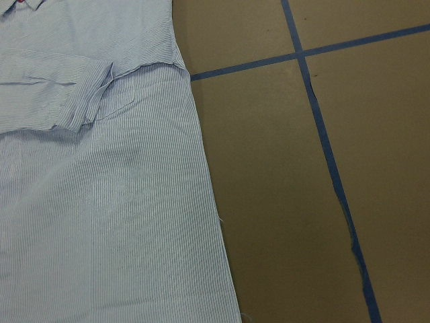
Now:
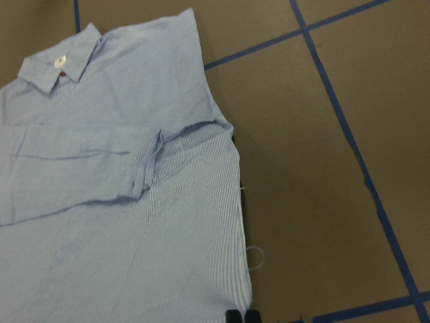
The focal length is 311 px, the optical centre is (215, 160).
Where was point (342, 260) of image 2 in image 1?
out of view
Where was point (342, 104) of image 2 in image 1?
[334, 148]
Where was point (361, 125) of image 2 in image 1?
[354, 177]
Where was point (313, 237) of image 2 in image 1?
[283, 309]
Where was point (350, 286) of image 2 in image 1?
out of view
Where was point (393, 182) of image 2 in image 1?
[385, 252]
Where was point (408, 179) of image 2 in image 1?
[403, 251]
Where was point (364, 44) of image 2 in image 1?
[366, 81]
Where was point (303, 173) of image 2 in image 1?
[280, 226]
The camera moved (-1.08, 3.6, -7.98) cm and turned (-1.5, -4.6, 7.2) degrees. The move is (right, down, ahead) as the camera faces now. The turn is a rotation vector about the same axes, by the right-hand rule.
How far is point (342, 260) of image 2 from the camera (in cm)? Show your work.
Same point in image 1: out of view, so can't triangulate
Depth by eye ≈ 37.8 cm
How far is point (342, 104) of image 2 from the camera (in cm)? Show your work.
Same point in image 1: (334, 148)
Lens distortion: small
Without the rotation = (334, 148) rotated by (1.5, 4.6, -7.2) degrees = (361, 122)
Parallax in x = 361 - 342 = 19 px
Pixels from centre = 361 - 215 = 146 px
Depth = (focal length * move right - pixels from centre * move ahead) / parallax = (311 * (-1.08) - 146 * (-7.98)) / 19 = (-335.88 - (-1165.08)) / 19 = 829.2 / 19 = 43.6 cm
